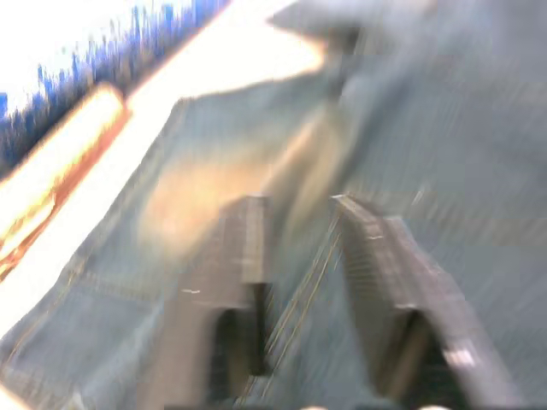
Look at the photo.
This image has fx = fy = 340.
Input: Estimate how far the surface at column 178, row 104 lies from the surface at column 374, row 277 in the physical scene. (Unit: cm)
Output: 32 cm
Input: Depth check: which is nearer the camera, the surface at column 370, row 276 or the surface at column 541, row 127?
Output: the surface at column 370, row 276
Input: What's the distance to the surface at column 85, row 108 from the camera position? (Unit: cm)
Output: 34 cm
Input: What's the 3D distance the surface at column 457, row 205 to the surface at column 370, row 276? (Unit: cm)
Output: 11 cm
Input: Is the surface at column 178, row 104 set back farther from the camera than the surface at column 127, row 389? Reply YES or NO.
Output: YES
